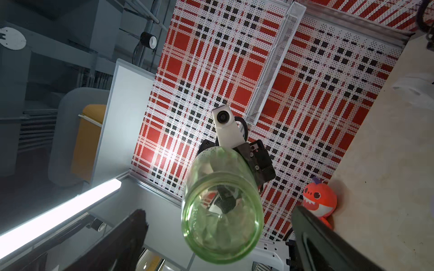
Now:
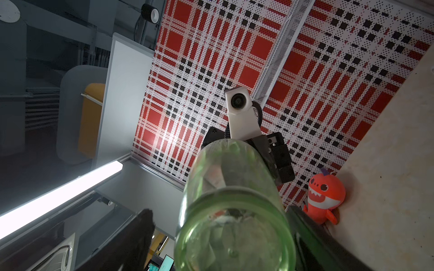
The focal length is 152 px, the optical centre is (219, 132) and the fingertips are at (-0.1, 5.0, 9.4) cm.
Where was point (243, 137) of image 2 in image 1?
[231, 146]
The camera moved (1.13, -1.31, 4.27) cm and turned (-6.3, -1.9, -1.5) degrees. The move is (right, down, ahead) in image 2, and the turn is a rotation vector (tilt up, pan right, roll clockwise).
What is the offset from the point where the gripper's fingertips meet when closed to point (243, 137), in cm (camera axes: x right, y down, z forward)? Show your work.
Same point in image 1: (231, 146)
Lens distortion: small
Without the rotation = (231, 146) rotated by (6.3, 1.9, 1.5) degrees = (236, 130)
Disparity in x = 236 - 243 = -7 px, too small to triangulate
Depth ≈ 23.6 cm
Right of the camera = (x - centre x) * depth / focal length = (243 - 219) * 23.6 / 152 = 3.7 cm
Down from the camera = (y - centre y) * depth / focal length = (137 - 132) * 23.6 / 152 = 0.8 cm
Offset = (right, down, depth) - fingertips = (3.7, 0.8, 23.6) - (-0.1, 5.0, 9.4) = (3.8, -4.2, 14.2) cm
Would the fingertips close on that exact spot? no
